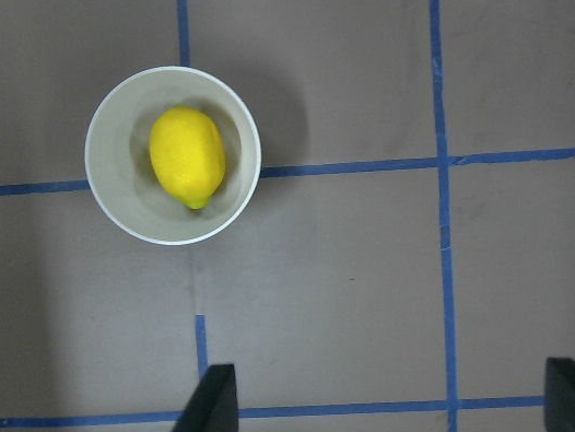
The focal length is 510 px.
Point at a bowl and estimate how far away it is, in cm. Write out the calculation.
Pixel: (127, 191)
Edges: (172, 67), (172, 244)
Span in the image = 244 − 67 = 177 px
Physical span ≈ 15.3 cm
Distance from the camera = focal length × physical span / span in the image = 510 × 15.3 / 177 = 44.1 cm
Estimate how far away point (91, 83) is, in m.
0.503
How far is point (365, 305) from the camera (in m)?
0.502
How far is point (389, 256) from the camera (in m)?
0.498
